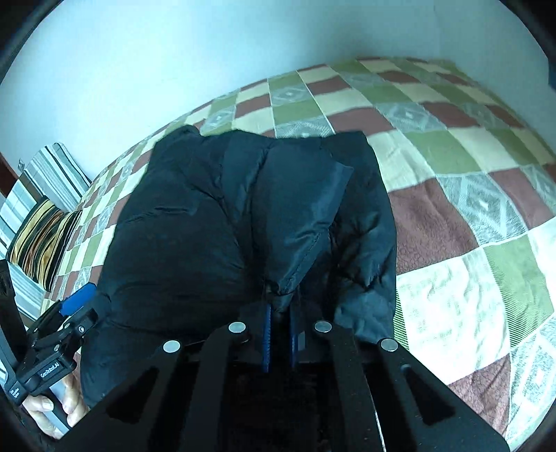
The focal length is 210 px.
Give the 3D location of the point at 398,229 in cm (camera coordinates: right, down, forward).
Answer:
(11.8, -0.4, 19.1)

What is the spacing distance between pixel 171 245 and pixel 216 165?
0.086m

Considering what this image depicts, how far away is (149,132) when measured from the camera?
731 mm

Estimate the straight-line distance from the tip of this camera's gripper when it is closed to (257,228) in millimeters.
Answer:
46

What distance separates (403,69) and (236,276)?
0.694 m

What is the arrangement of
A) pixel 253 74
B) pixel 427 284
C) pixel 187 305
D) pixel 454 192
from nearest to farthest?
pixel 187 305
pixel 427 284
pixel 454 192
pixel 253 74

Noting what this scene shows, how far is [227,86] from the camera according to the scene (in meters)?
0.617

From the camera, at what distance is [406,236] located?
0.603ft

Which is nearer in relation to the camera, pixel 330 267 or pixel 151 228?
pixel 330 267

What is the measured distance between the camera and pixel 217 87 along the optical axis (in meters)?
0.615

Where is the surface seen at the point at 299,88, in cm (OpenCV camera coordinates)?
(4.8, -37.3, 45.8)

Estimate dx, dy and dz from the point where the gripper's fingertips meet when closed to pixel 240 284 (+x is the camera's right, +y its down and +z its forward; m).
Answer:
(-0.026, -0.005, 0.000)

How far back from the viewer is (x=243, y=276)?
0.439 ft

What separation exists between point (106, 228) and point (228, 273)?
0.522 m

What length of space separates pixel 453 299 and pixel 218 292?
0.189 m

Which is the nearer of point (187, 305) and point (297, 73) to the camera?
point (187, 305)

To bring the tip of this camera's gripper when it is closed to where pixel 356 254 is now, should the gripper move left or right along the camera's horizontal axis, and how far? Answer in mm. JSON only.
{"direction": "right", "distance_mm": 46}

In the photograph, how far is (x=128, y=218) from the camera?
0.554ft

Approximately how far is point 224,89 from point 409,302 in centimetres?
81.3

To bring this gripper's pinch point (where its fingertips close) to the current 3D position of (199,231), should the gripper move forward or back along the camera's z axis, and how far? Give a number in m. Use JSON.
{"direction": "forward", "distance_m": 0.024}

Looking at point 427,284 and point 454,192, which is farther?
point 454,192

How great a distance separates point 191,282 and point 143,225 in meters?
0.078

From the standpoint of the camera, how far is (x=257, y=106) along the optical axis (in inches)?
18.29

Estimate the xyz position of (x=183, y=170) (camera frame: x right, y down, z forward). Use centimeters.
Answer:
(-9.6, -6.2, 19.0)

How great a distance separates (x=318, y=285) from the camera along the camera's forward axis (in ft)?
0.422

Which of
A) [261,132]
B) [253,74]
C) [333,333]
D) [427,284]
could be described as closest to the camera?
[333,333]

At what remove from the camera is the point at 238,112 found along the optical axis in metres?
0.477
